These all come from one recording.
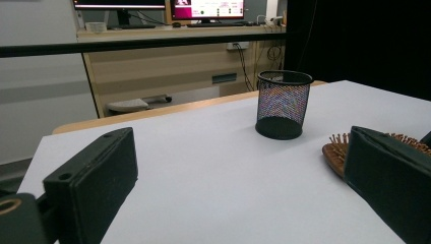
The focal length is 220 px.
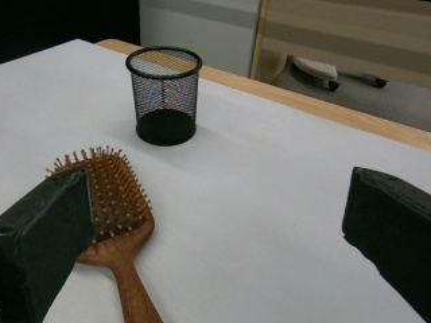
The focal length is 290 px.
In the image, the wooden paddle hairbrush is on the left.
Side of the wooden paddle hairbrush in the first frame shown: right.
